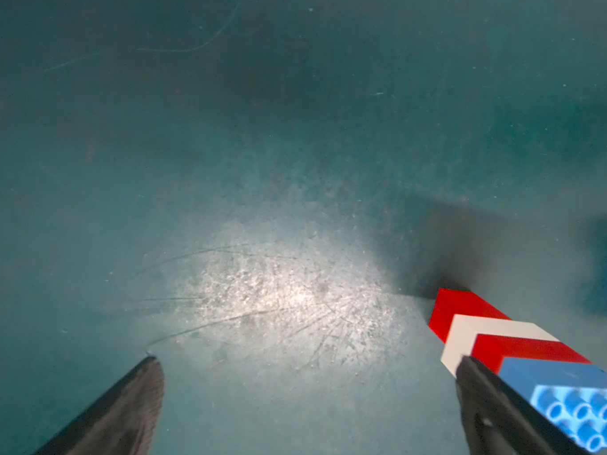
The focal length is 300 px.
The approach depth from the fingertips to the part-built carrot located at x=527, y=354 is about 4.8 centimetres.
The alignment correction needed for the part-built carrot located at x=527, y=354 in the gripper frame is 11.7 centimetres to the right and 4.7 centimetres down.
